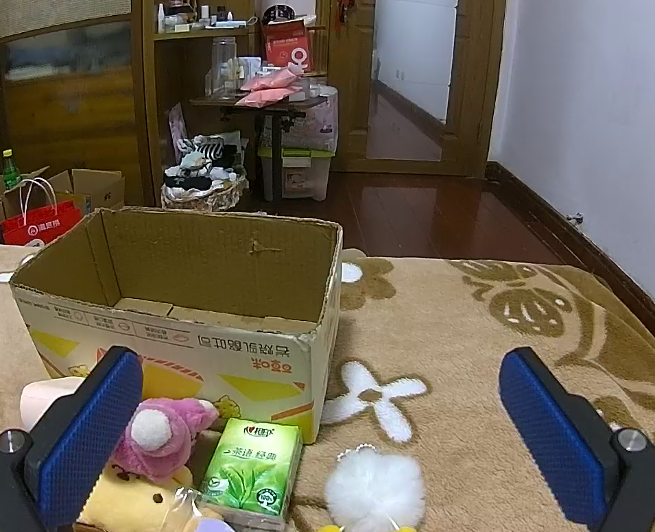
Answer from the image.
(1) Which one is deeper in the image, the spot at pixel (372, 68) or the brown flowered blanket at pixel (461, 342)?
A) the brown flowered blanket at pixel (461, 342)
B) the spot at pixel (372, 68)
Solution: B) the spot at pixel (372, 68)
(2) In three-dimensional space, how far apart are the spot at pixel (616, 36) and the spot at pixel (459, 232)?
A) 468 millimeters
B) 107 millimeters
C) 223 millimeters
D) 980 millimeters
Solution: D) 980 millimeters
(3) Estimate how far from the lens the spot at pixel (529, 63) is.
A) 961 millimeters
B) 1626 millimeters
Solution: B) 1626 millimeters
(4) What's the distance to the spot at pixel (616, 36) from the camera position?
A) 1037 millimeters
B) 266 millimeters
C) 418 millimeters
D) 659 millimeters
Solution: A) 1037 millimeters
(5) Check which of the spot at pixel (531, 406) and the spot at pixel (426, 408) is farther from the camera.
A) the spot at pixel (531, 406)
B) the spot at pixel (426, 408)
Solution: B) the spot at pixel (426, 408)
